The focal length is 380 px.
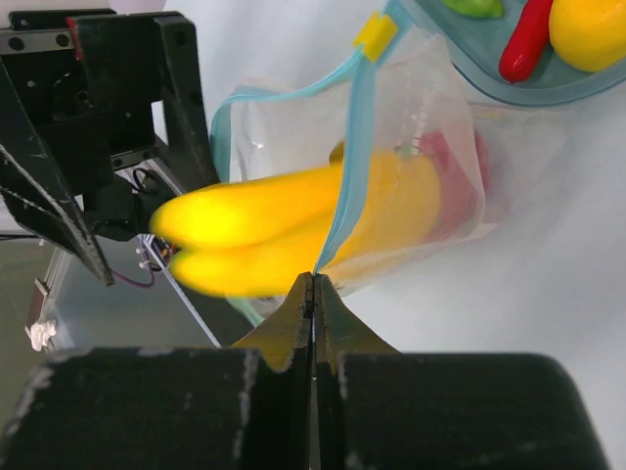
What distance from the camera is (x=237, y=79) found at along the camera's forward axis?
1.829 feet

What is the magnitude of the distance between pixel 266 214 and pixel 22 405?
14.6 cm

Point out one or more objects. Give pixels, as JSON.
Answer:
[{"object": "zip-top bag", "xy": [421, 117]}]

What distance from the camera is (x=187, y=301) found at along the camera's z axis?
1.966 feet

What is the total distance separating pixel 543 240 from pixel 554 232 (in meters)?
0.010

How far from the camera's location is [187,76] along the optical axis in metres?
0.226

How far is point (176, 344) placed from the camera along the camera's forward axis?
24.15 inches

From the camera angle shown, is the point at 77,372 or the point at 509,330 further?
the point at 509,330

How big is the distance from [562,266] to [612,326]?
0.056 m

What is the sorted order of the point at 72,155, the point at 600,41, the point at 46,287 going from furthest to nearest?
1. the point at 46,287
2. the point at 600,41
3. the point at 72,155

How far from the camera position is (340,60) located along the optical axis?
45.4 centimetres

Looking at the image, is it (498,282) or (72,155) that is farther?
(498,282)

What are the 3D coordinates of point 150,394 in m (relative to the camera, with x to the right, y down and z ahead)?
(-0.014, 0.013, 0.032)

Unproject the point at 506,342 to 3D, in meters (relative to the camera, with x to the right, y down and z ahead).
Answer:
(0.169, 0.093, 0.339)

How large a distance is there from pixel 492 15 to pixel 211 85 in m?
0.406

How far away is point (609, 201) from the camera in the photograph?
0.300 m

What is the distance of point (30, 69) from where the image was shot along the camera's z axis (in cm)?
19.4

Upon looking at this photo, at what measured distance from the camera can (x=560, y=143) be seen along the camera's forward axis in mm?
321
